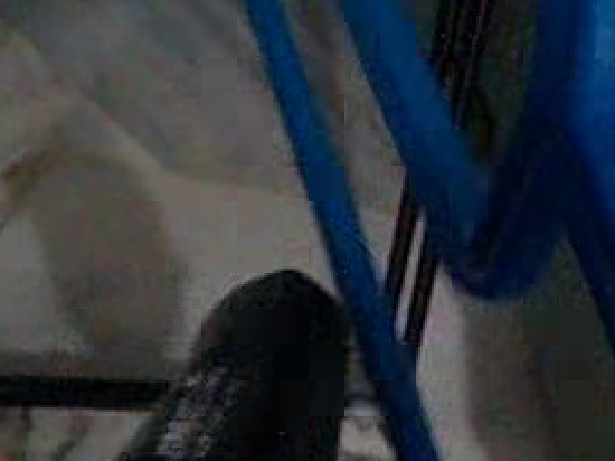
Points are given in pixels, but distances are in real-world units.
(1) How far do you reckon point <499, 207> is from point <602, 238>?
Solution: 0.7 inches
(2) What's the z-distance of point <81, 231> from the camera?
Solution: 36.1 inches
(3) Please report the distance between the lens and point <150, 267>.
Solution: 35.5 inches
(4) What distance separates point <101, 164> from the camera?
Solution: 38.0 inches
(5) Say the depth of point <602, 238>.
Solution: 2.8 inches
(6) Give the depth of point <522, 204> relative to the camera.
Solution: 3.3 inches
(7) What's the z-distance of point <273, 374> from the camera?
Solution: 3.1 inches
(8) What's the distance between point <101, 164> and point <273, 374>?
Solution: 35.9 inches
